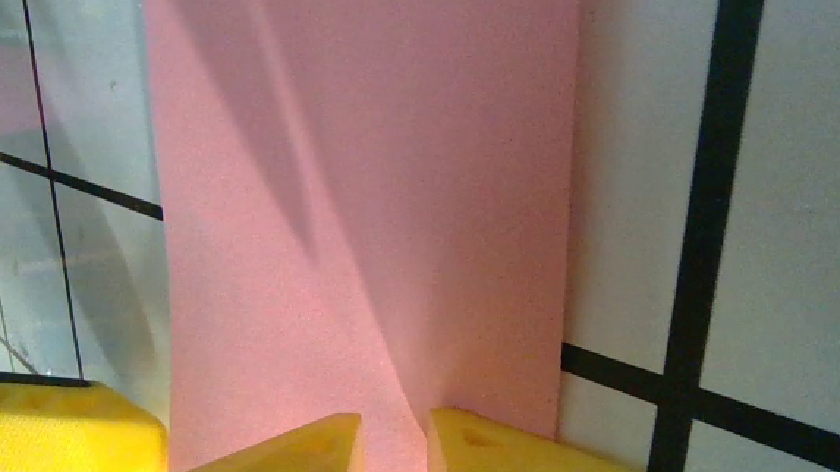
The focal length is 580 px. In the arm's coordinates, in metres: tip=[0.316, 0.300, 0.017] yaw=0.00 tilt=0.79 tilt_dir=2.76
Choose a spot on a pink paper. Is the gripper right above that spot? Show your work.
Pink paper: pixel (364, 31)
Where the gripper would land: (414, 429)
Error right in the image ~ -0.007 m
Error up in the image ~ 0.064 m
Image right, in the arm's axes = (cos(yaw), sin(yaw)) = (cos(0.00), sin(0.00)) = (1.000, 0.000)
Image up, in the arm's axes = (-sin(yaw), cos(yaw)) = (0.000, 1.000)
Move = error right * image right + error up * image up = -0.007 * (1.000, 0.000) + 0.064 * (0.000, 1.000) = (-0.007, 0.064) m
Goal = tip + move = (0.316, 0.300) + (-0.007, 0.064) = (0.309, 0.364) m
Length of the move = sqrt((-0.007)**2 + 0.064**2) = 0.064 m
Lined up (within 0.02 m)? 0.064 >= 0.02, so no
